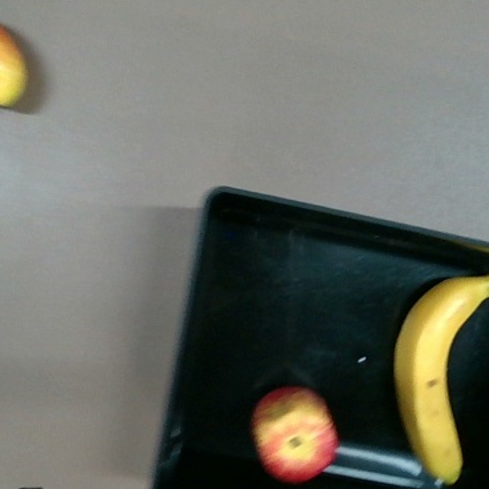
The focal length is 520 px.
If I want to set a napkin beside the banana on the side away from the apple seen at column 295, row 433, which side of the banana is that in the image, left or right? Right
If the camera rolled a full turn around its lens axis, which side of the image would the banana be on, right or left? Right
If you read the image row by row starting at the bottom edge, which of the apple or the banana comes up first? The apple
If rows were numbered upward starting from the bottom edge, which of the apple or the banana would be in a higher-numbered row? The banana
